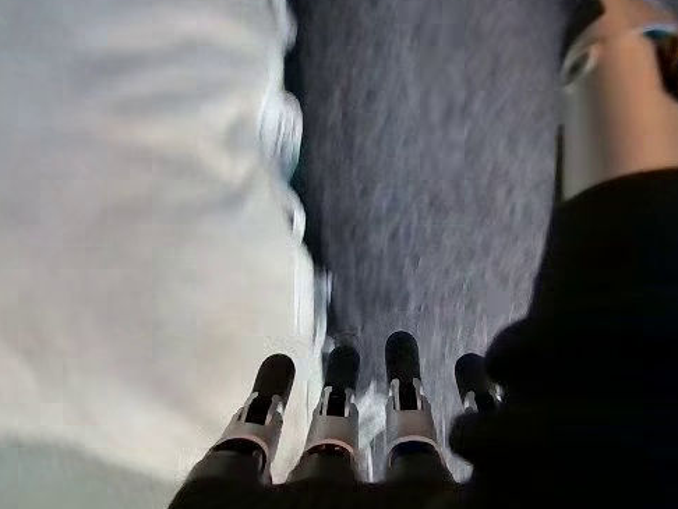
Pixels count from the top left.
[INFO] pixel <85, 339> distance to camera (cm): 20.6
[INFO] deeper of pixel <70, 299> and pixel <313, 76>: pixel <313, 76>
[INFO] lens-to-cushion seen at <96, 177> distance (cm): 18.8
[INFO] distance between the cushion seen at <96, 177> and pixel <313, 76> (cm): 12.9
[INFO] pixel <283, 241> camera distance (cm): 19.7
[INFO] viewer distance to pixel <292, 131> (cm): 20.8
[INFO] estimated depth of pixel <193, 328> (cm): 19.4
